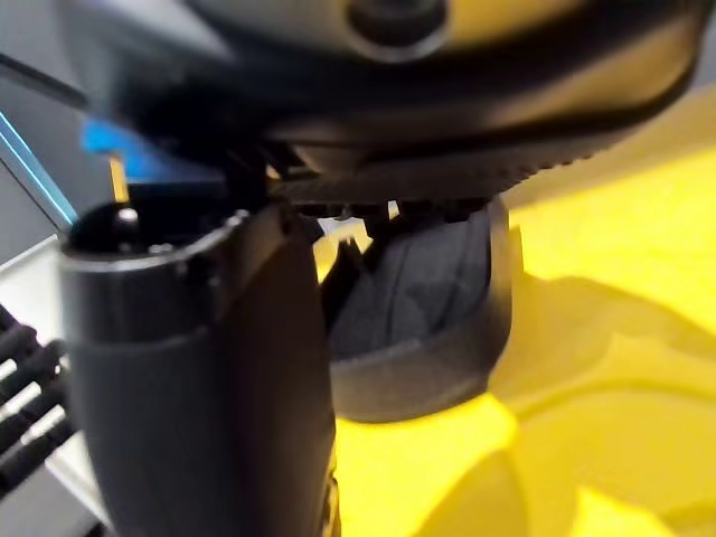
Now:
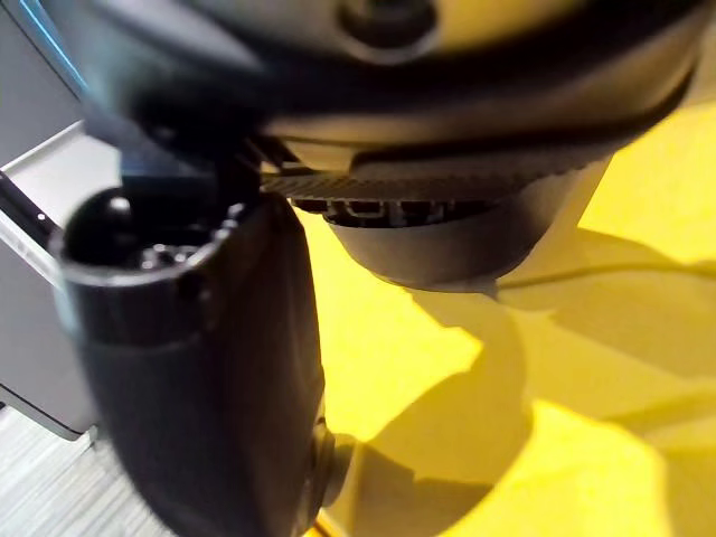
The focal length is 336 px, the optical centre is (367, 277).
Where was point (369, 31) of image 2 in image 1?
on the gripper
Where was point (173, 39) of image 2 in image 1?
on the gripper
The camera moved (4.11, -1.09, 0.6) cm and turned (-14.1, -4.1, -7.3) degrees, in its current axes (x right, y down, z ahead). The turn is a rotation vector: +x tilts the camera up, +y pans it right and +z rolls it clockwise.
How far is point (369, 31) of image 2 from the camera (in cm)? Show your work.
Same point in image 1: it moves with the camera, so can't triangulate
Depth ~ 4.2 cm
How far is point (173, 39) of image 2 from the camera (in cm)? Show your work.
Same point in image 1: it moves with the camera, so can't triangulate
Depth ~ 4.2 cm
